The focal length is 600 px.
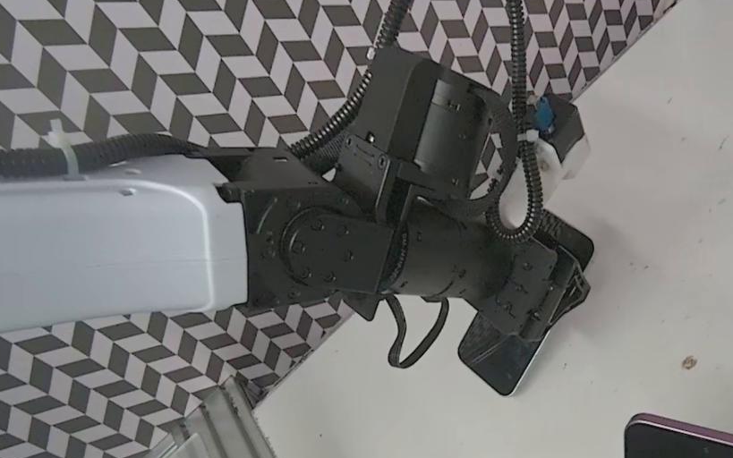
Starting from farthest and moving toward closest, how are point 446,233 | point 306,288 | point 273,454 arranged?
point 273,454 > point 446,233 > point 306,288

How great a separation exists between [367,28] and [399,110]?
326mm

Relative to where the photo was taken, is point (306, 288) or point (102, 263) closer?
point (102, 263)

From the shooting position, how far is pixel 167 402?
2.267 feet

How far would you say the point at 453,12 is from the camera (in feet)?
2.169

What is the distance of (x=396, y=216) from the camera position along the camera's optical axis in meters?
0.348

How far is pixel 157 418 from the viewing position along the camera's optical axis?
0.695 metres

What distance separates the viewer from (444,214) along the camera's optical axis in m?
0.381

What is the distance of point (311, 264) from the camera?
12.17 inches

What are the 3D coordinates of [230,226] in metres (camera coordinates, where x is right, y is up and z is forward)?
(-0.057, -0.002, 0.289)

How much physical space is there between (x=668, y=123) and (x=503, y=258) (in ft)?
1.021

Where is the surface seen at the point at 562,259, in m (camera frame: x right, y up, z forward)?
(0.145, -0.021, 0.421)

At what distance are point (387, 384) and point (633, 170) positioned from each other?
31.9 cm

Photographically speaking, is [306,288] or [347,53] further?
[347,53]

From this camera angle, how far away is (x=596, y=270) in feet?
1.732

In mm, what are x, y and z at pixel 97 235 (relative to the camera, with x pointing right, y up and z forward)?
(-105, -6, 270)

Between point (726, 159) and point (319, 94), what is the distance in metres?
0.394

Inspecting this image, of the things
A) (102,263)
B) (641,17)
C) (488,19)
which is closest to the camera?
(102,263)

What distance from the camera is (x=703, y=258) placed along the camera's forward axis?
47.5cm

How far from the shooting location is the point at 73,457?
67.0 cm

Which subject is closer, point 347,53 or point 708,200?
point 708,200

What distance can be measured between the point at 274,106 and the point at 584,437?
40.4cm

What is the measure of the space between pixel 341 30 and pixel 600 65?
35.4 centimetres
